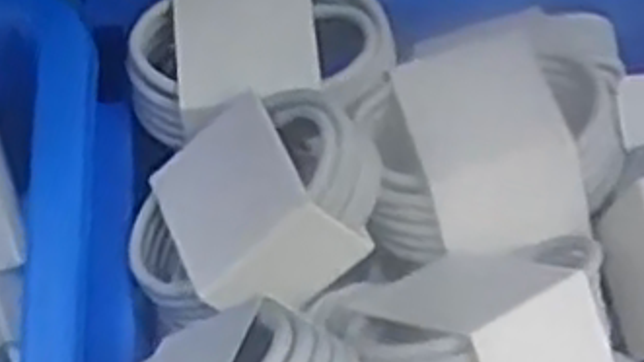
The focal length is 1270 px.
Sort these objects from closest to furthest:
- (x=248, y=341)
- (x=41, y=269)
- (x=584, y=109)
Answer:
(x=248, y=341) → (x=41, y=269) → (x=584, y=109)

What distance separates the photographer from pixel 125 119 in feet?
1.062

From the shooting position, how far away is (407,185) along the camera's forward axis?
300 millimetres

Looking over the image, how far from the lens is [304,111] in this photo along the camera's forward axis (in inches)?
11.56

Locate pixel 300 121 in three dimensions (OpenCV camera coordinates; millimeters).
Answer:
(-5, -14, 295)

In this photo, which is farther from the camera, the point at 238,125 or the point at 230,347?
the point at 238,125

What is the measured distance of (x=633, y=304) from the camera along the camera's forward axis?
29.1cm

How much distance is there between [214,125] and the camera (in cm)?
30.4

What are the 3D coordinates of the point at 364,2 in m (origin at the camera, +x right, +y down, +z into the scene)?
(0.011, -0.045, 0.322)

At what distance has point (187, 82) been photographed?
0.309 metres

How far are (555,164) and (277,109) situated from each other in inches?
2.65

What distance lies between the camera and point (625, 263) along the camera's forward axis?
0.295 m

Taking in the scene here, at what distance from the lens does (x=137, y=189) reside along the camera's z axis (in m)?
0.318

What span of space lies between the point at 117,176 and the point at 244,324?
0.241 ft

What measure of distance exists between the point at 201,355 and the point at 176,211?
46mm

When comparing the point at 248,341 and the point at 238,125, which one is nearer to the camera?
the point at 248,341

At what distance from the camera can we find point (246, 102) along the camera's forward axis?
0.302 metres

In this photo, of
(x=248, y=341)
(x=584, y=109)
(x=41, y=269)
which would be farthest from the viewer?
(x=584, y=109)

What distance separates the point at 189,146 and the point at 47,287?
0.051m

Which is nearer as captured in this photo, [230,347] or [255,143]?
[230,347]

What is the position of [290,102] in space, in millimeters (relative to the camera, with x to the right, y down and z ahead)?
(-7, -18, 297)

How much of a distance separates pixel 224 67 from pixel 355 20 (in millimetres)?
35

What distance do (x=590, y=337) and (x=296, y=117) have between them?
8.2 centimetres
